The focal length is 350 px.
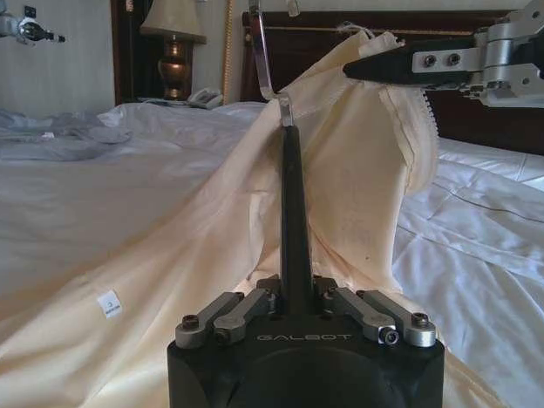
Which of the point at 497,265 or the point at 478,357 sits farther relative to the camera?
the point at 497,265

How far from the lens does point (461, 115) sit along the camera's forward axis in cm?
149.8

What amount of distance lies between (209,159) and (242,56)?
1.525 meters

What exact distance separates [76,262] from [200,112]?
3.959 feet

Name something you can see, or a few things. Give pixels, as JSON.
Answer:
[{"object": "silver hook", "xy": [261, 45]}, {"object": "raised cloth", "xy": [343, 167]}]

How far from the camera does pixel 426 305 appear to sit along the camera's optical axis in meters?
0.447

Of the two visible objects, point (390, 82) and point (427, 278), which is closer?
point (390, 82)

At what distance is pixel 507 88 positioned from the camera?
14.8 centimetres

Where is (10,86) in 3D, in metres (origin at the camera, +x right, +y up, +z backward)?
(-2.098, 0.943, -2.768)

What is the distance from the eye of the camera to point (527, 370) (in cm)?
35.7

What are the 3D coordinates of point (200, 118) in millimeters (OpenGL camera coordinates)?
(-293, 350, -1407)

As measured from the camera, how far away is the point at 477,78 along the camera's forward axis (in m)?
0.157

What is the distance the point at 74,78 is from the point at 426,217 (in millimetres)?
3394

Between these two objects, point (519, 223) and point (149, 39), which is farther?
point (149, 39)

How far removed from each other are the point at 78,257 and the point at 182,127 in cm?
81.8

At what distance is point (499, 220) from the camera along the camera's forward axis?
2.225ft

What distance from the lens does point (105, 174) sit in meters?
0.762

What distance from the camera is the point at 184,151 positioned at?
1.022m
